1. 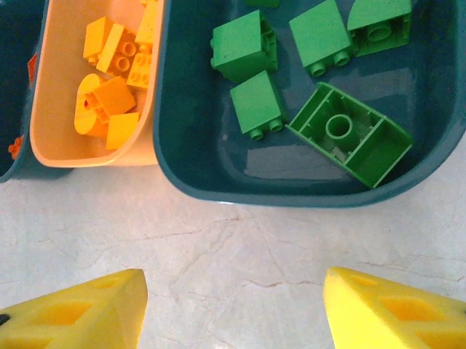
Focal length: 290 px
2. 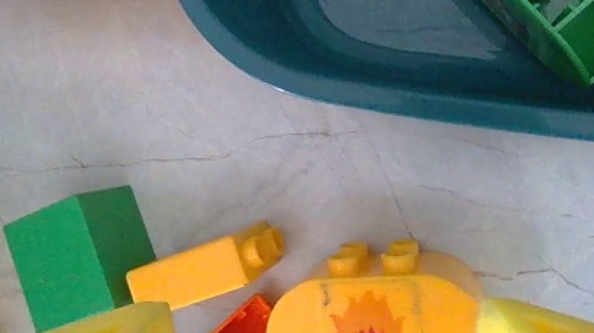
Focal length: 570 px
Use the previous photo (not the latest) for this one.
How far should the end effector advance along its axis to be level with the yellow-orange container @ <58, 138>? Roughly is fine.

8 inches

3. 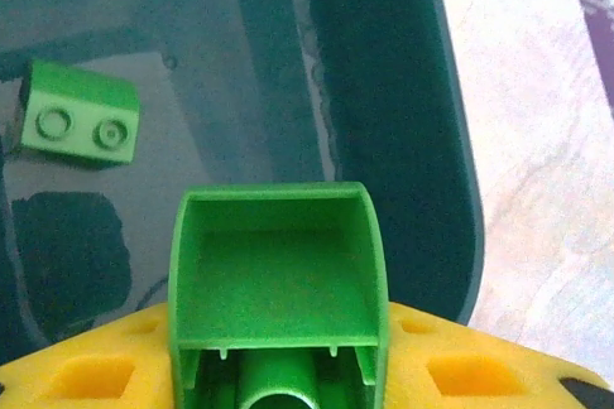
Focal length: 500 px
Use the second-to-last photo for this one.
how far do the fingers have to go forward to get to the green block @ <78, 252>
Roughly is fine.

3 inches

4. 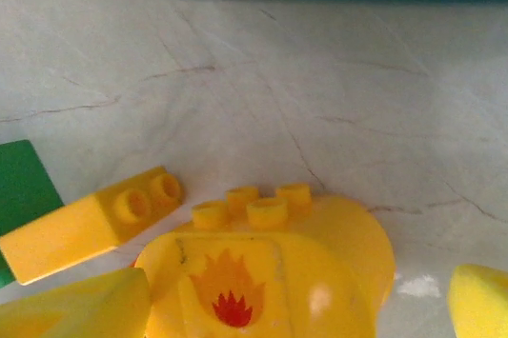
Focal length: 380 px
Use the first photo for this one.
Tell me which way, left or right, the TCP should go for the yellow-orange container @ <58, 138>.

left

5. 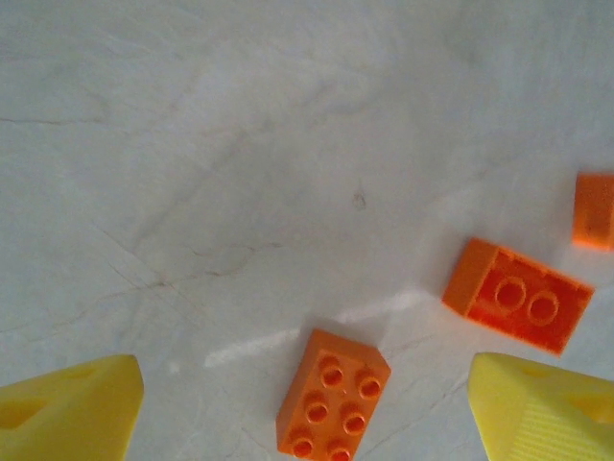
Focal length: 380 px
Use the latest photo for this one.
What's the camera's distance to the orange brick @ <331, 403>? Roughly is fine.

6 inches

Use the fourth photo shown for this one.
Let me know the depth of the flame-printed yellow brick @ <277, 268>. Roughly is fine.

3 inches

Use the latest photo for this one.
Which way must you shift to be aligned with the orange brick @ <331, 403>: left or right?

right

